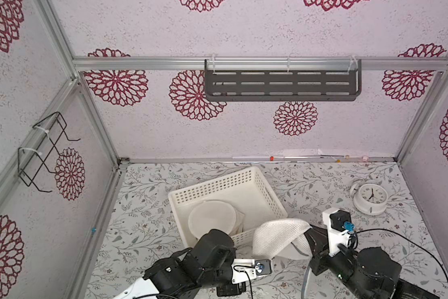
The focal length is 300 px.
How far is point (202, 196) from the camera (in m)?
1.10
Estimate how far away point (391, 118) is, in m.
1.15
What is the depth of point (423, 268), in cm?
94.3
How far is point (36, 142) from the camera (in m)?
0.77
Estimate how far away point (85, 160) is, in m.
1.06
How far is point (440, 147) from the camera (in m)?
1.04
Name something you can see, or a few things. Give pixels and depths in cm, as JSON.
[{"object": "white round alarm clock", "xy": [370, 198], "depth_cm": 105.6}]
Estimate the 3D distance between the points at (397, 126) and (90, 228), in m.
1.22
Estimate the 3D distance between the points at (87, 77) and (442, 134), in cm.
121.4
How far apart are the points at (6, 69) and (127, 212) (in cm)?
53.8
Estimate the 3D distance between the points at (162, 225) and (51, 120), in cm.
45.5
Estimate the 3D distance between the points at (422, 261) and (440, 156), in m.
0.37
